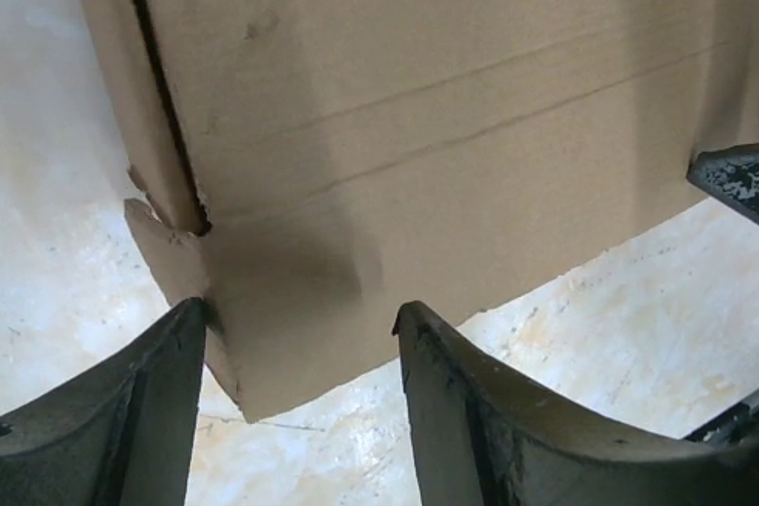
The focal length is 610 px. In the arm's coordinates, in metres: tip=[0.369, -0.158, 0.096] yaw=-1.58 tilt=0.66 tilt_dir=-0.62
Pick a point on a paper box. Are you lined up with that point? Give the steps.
Paper box: at (422, 68)
Where the gripper would land if lowered vertically: (300, 307)
Gap right in the image ~ 0.033 m
Gap up in the image ~ 0.057 m
Image right, in the arm's axes = (cos(yaw), sin(yaw)) = (cos(-1.58), sin(-1.58)) = (-0.009, -1.000)
Image up, in the arm's axes = (-sin(yaw), cos(yaw)) = (1.000, -0.009)
Move = gap right * image right + gap up * image up = 0.033 * (-0.009, -1.000) + 0.057 * (1.000, -0.009) = (0.057, -0.034) m
Target = tip + move = (0.369, -0.158) + (0.057, -0.034) = (0.426, -0.192) m
Distance to move = sqrt(0.057**2 + (-0.034)**2) = 0.066 m
Lined up (within 0.02 m)? 0.066 >= 0.02, so no
